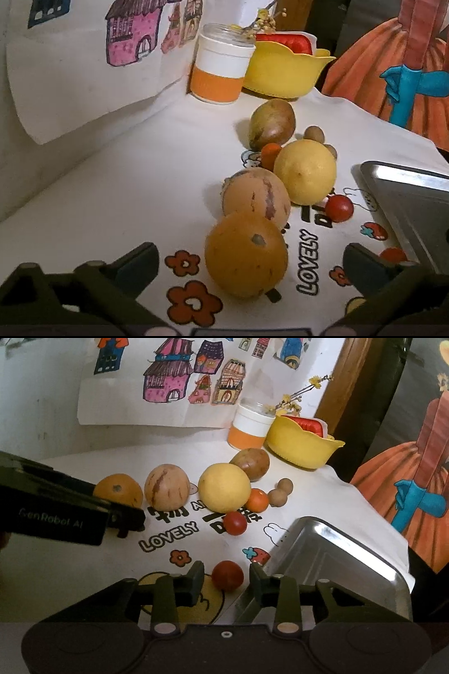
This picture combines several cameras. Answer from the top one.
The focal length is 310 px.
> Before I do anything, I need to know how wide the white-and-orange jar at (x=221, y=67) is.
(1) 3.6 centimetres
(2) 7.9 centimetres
2
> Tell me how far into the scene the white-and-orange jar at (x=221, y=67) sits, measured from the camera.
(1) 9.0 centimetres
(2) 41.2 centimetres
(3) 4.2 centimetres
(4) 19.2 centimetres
2
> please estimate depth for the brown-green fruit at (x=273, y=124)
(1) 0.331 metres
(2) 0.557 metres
1
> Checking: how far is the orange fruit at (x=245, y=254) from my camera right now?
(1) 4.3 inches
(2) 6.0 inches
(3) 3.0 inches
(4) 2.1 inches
2
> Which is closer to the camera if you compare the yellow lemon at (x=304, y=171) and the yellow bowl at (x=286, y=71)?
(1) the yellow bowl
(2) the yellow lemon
2
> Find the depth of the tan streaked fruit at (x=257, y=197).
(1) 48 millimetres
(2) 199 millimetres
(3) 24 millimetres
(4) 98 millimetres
2
